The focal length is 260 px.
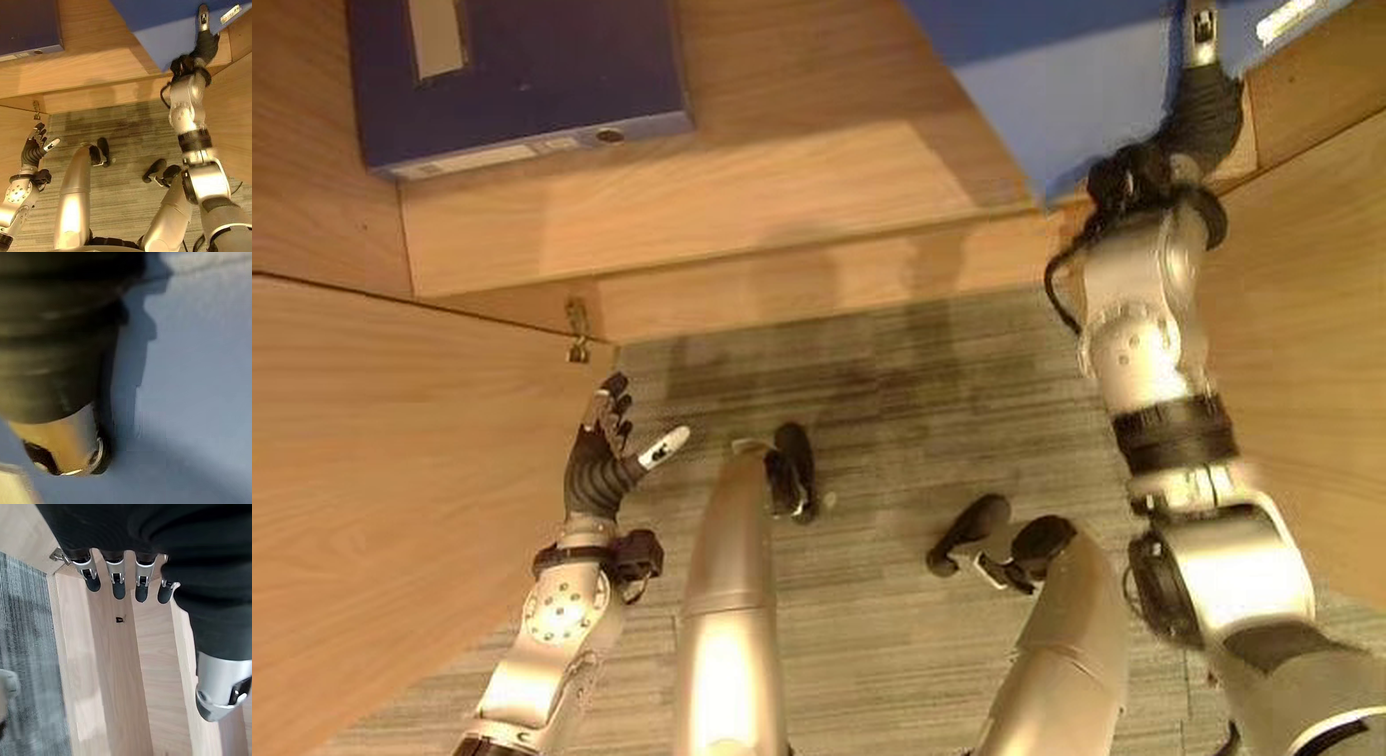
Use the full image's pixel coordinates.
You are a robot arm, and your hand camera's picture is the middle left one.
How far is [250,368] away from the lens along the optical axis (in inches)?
2.75

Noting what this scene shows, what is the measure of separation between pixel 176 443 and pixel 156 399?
0.71 inches

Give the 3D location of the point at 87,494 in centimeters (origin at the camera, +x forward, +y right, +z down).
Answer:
(12.9, -1.8, 5.7)

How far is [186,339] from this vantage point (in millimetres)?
75

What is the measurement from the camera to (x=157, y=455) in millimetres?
98

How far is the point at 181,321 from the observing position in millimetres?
75

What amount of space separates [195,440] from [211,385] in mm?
22

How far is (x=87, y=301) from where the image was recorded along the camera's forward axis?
0.07 meters

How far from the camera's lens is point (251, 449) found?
3.09 inches

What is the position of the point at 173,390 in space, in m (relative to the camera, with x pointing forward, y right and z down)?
(0.084, 0.016, 0.004)

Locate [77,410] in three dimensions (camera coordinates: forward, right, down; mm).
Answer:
(89, -16, 11)

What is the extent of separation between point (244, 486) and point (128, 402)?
4.9 cm

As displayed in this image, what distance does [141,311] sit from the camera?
79 millimetres

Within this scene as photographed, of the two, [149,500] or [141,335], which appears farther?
[149,500]

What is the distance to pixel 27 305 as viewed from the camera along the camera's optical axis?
0.07 meters

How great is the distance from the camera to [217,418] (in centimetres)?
8.0

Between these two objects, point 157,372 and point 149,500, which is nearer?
point 157,372

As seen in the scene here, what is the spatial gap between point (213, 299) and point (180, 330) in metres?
0.01

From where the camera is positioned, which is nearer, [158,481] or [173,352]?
[173,352]

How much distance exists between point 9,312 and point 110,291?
2.6 centimetres

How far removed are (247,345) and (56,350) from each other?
5.3 cm
